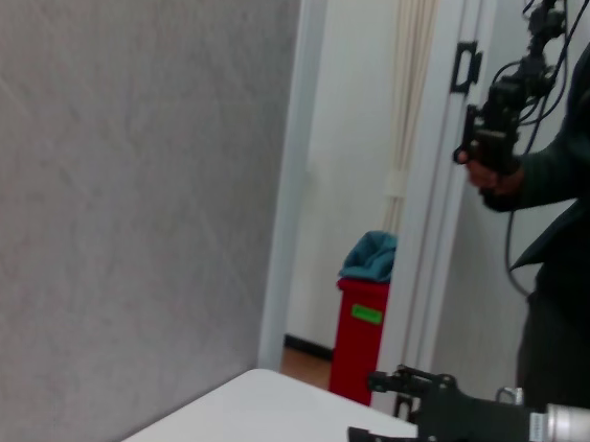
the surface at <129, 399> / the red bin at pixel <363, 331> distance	1.37 m.
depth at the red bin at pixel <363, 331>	2.03 m.
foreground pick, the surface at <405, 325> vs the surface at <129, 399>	The surface at <129, 399>.
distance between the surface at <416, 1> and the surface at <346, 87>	0.37 m.
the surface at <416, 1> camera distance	2.10 m.
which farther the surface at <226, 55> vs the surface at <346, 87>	The surface at <346, 87>.
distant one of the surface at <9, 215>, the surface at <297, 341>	The surface at <297, 341>.
